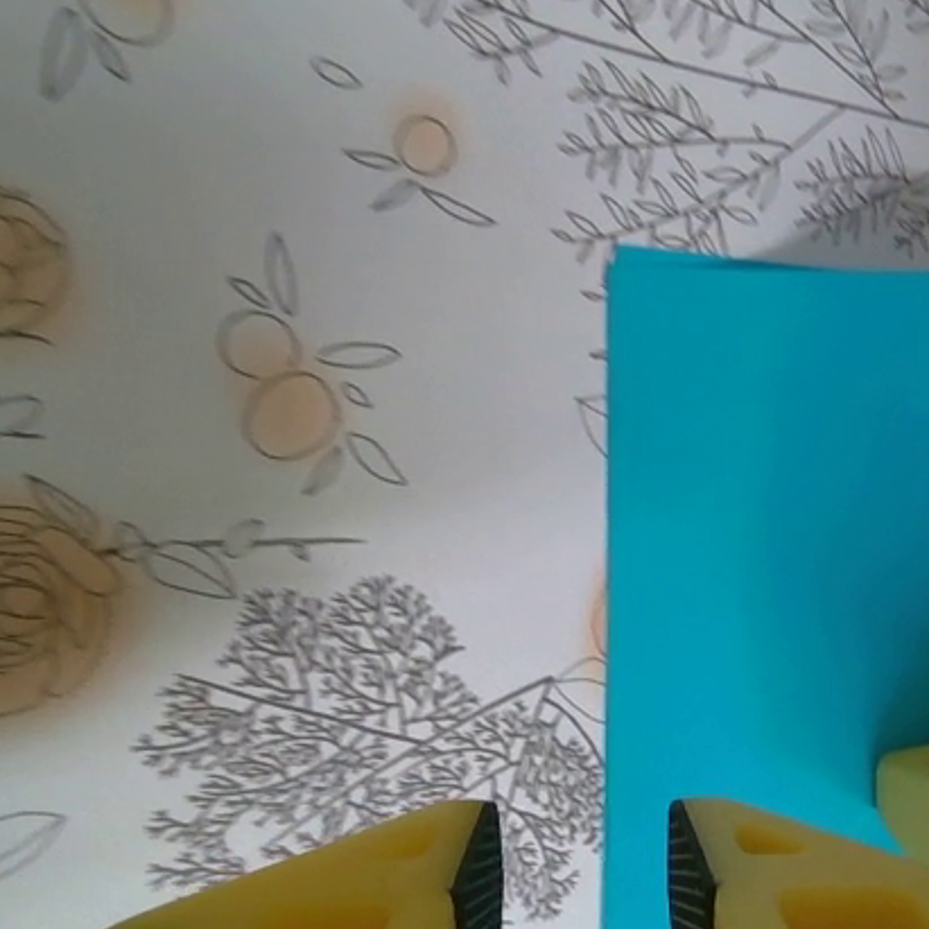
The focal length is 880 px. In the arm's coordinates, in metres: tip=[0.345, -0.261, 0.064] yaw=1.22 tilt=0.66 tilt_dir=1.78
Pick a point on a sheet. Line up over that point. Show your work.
Sheet: pixel (222, 265)
Going straight down, the gripper lands at: (411, 711)
Offset right in the picture ≈ -0.023 m
Offset up in the picture ≈ 0.064 m
Picture right, in the arm's axes = (cos(yaw), sin(yaw)) = (cos(1.22), sin(1.22)) = (0.344, 0.939)
Picture up, in the arm's axes = (-sin(yaw), cos(yaw)) = (-0.939, 0.344)
Move = offset right × picture right + offset up × picture up = -0.023 × (0.344, 0.939) + 0.064 × (-0.939, 0.344) = (-0.068, 0.000) m
New position = tip + move = (0.345, -0.261) + (-0.068, 0.000) = (0.277, -0.261) m
Length of the move = √((-0.068)² + 0.000²) = 0.068 m
Lined up before the move (within 0.02 m)? 0.068 ≥ 0.02, so no
